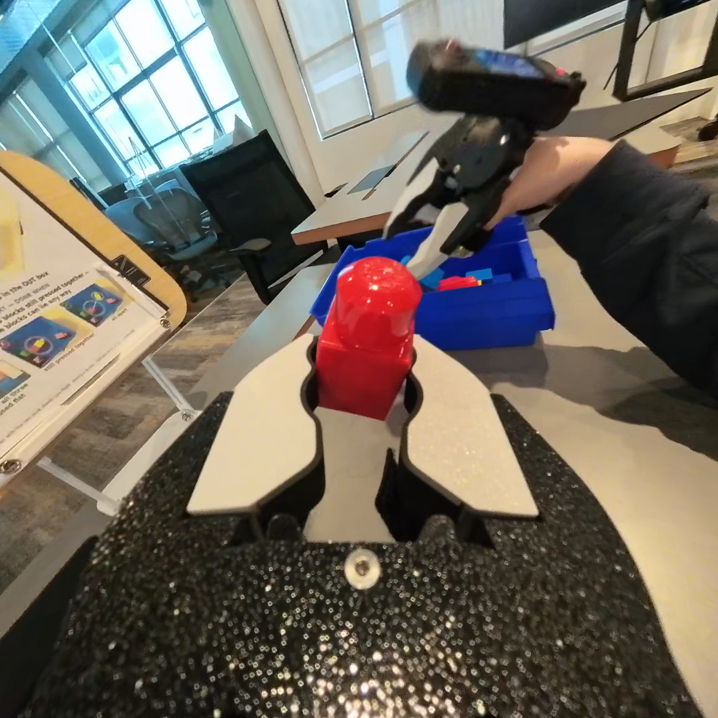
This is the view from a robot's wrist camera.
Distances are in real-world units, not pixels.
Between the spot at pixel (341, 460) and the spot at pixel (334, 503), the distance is 4.9 centimetres.
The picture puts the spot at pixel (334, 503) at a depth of 30.8 centimetres.
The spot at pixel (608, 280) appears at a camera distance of 26.0 centimetres.
